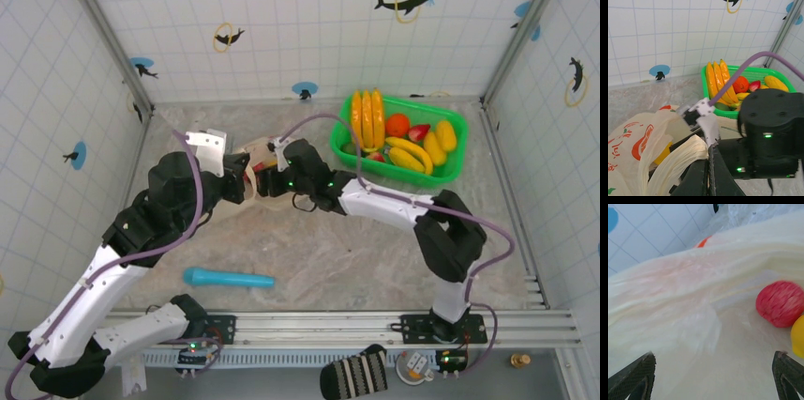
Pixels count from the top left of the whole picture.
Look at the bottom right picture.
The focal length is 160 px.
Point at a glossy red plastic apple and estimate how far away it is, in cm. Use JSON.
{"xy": [781, 303], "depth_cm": 21.5}
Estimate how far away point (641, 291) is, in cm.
39.3
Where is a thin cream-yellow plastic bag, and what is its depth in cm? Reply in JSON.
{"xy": [701, 285], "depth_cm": 36.0}
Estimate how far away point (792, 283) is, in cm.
22.9
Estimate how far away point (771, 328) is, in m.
0.265
